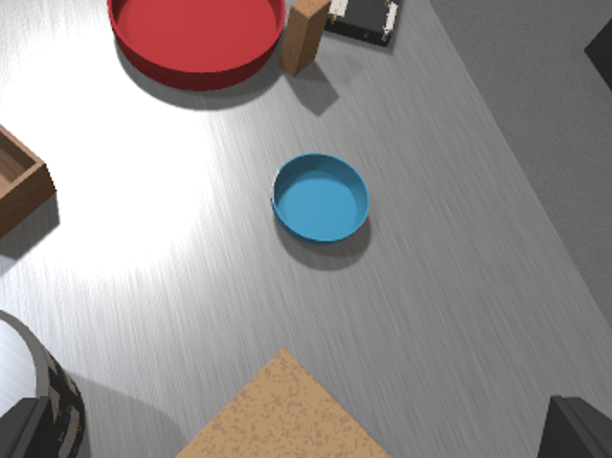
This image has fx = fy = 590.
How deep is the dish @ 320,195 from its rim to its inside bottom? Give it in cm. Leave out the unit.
1.6
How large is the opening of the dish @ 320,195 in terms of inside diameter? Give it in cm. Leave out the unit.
6.3
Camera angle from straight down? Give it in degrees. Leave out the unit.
27
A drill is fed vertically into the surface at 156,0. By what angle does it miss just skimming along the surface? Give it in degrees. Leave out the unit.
90
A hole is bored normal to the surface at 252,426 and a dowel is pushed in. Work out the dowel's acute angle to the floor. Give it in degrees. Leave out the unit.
90
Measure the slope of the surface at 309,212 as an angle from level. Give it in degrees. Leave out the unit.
0
